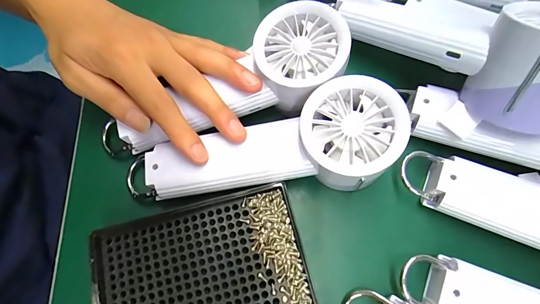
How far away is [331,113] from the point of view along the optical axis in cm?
18.9

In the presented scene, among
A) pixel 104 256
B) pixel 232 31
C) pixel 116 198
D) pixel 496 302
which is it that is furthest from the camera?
pixel 232 31

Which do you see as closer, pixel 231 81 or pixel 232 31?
pixel 231 81

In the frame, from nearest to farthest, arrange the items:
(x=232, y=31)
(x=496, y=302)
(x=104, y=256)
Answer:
(x=496, y=302) < (x=104, y=256) < (x=232, y=31)

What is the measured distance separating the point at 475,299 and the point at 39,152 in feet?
1.400

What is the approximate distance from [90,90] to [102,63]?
0.022 meters

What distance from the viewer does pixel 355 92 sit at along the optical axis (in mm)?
193

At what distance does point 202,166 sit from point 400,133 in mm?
128

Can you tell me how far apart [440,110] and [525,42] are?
0.061 metres

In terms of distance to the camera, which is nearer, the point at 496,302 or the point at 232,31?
the point at 496,302

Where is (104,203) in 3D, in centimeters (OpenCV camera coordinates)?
(-13.7, 4.2, 24.9)

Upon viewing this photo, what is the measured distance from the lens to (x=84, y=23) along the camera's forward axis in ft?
0.686

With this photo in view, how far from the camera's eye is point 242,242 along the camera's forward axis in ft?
0.685

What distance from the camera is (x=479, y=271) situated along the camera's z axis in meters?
0.193

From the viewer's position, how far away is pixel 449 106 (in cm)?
21.6

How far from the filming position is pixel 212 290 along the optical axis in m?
0.200

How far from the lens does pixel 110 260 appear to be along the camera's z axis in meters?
0.206

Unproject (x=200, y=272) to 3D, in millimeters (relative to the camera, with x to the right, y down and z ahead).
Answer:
(-47, 81, 204)

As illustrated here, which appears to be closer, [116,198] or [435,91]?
[435,91]

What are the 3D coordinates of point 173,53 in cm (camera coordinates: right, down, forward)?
(-6.7, -6.9, 21.1)

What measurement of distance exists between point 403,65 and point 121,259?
25.2cm

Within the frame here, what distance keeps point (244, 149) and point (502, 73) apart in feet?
0.547

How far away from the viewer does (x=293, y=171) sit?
19.9cm
